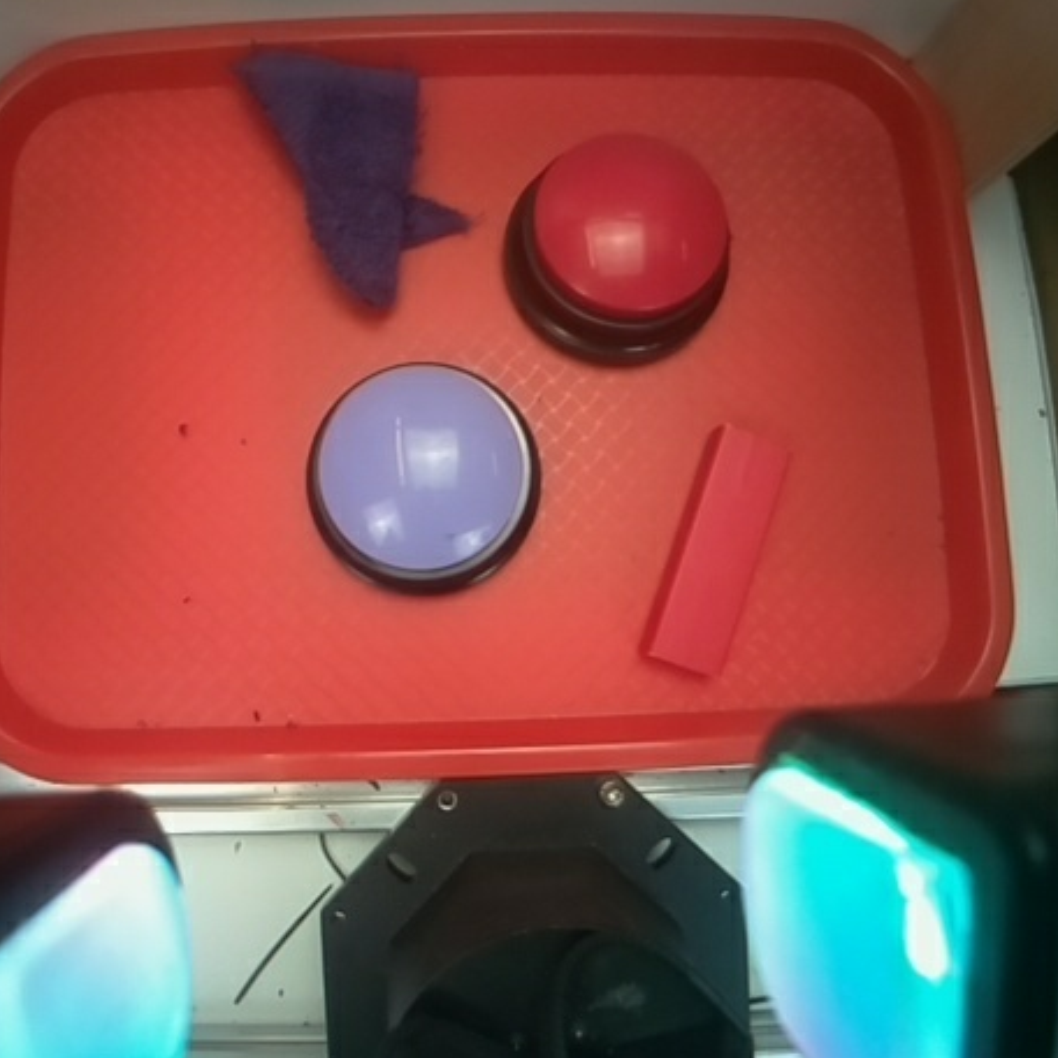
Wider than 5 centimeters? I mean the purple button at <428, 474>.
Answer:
yes
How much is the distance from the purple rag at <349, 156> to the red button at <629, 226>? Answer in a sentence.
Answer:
The red button at <629, 226> lies at a distance from the purple rag of about 11.2 centimeters.
